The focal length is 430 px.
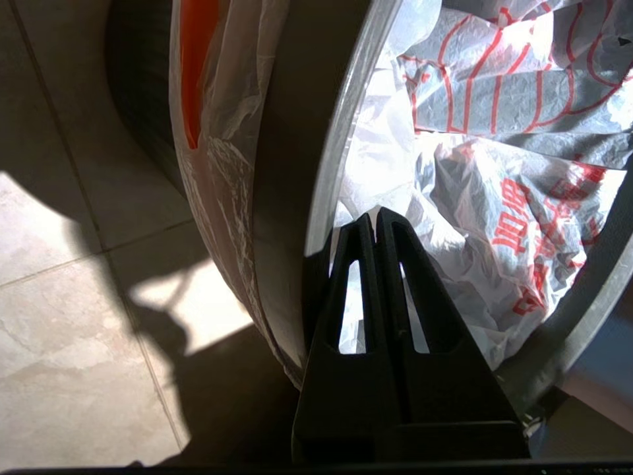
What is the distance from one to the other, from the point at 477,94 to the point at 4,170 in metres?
0.30

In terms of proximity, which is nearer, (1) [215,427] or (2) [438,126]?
(2) [438,126]

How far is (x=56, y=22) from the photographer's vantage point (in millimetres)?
270

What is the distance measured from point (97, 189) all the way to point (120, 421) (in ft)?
0.81

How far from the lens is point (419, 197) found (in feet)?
0.66

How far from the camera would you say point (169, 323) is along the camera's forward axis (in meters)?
0.42

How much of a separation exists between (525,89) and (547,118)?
2.0 centimetres

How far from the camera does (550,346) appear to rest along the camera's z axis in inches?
8.46

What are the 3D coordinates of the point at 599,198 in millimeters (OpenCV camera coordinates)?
(145, -20, 213)

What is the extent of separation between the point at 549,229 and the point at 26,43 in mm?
323

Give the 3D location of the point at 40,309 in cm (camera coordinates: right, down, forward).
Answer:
(-21.8, 5.7, 34.3)

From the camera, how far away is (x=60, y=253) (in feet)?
1.09

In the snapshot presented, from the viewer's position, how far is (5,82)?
0.883 ft

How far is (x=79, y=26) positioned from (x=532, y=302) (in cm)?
31.8

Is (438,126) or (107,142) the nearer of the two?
(438,126)

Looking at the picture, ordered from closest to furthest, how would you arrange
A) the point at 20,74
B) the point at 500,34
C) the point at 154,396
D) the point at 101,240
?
the point at 500,34 → the point at 20,74 → the point at 101,240 → the point at 154,396

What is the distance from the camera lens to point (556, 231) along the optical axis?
21.7cm

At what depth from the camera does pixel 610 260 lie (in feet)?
0.70

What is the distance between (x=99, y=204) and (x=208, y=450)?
35.1cm

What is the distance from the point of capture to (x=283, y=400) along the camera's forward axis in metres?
0.56

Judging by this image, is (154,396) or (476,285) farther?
(154,396)

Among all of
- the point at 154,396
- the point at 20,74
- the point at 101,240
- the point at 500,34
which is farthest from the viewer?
the point at 154,396

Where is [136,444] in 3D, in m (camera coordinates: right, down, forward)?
(-0.192, 0.221, 0.458)
